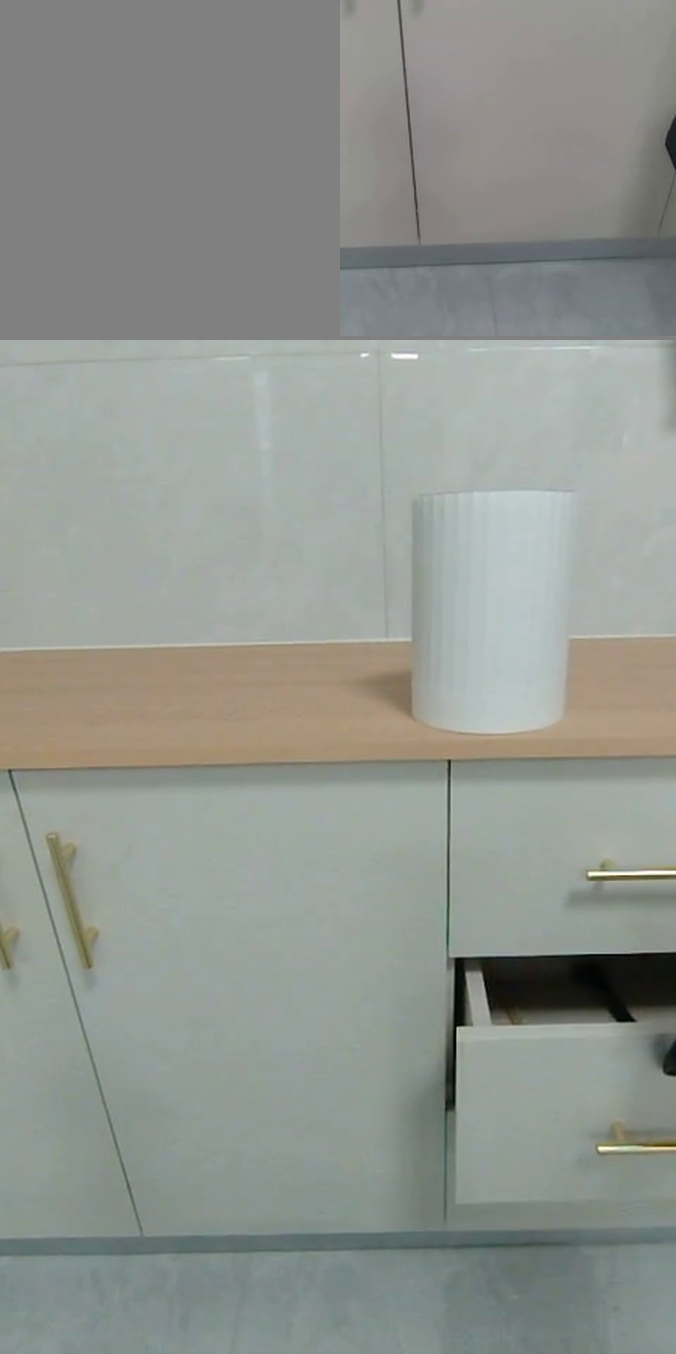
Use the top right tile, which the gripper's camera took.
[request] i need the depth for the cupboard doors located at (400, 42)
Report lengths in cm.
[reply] The depth is 62.6 centimetres.
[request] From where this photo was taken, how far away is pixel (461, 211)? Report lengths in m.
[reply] 0.836 metres, roughly.
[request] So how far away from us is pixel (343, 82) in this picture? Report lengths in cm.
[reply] Maybe 64.9 centimetres.
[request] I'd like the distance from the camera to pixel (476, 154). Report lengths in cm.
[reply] Roughly 76.1 centimetres from the viewpoint.
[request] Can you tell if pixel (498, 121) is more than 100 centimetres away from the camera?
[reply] no
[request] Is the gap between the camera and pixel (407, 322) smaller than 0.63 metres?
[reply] no
